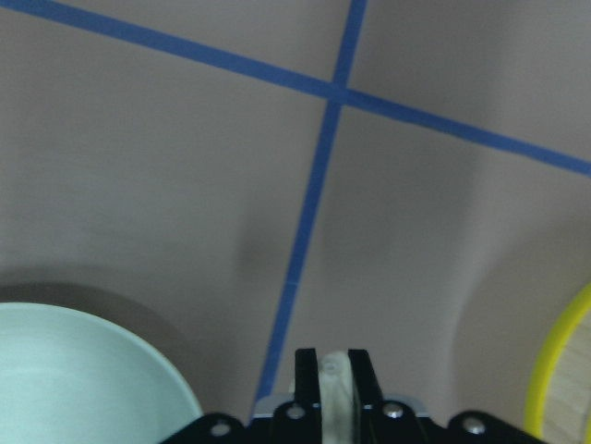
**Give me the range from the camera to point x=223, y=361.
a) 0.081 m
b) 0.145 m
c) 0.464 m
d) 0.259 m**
d

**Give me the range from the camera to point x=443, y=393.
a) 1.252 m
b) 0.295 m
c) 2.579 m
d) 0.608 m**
b

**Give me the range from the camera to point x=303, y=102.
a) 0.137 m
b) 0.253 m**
b

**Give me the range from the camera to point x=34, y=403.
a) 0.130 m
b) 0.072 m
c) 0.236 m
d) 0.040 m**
c

